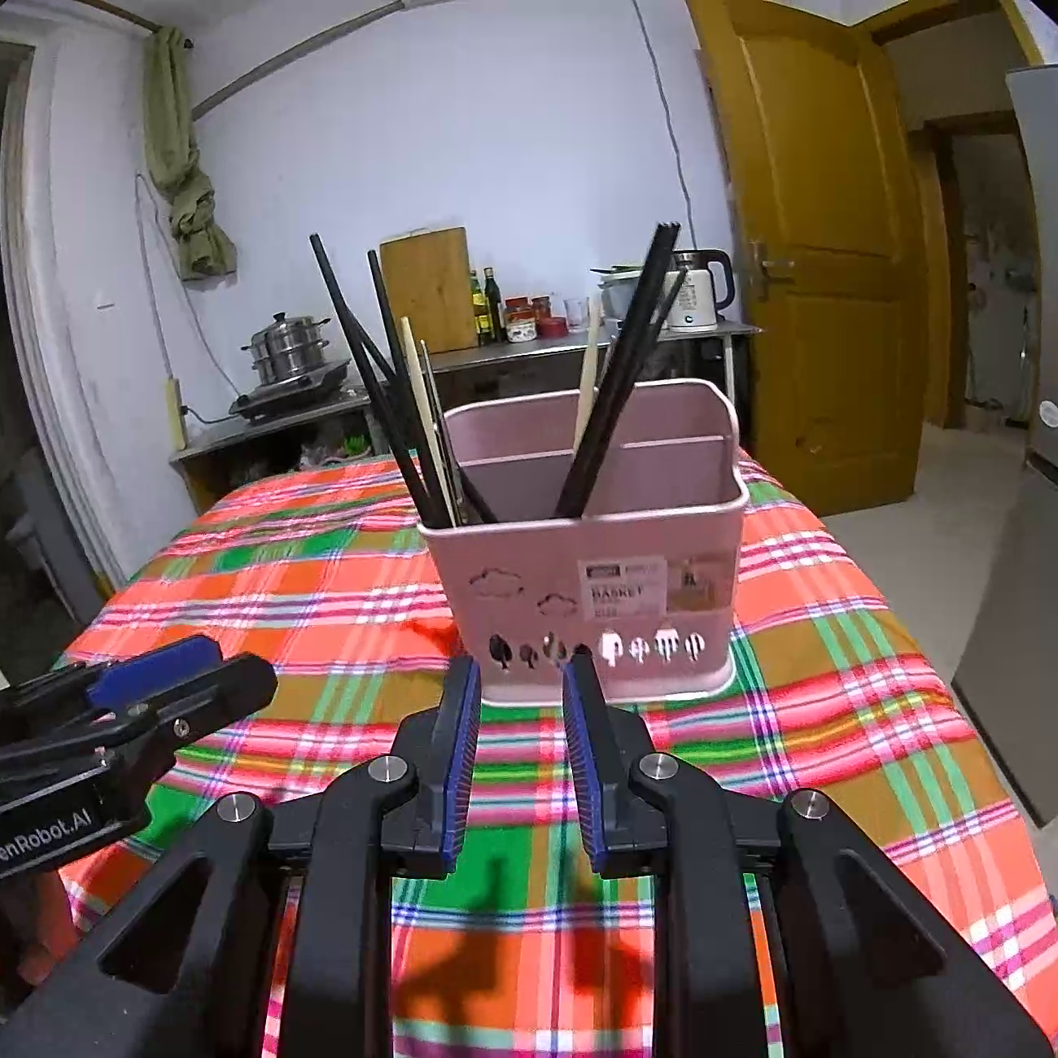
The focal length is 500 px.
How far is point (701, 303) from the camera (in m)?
1.19
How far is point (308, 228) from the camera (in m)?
1.42
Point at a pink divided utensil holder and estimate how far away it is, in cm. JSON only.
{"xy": [636, 578], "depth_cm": 21.2}
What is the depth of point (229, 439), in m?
1.30
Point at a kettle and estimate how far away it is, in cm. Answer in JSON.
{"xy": [694, 310], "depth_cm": 119.6}
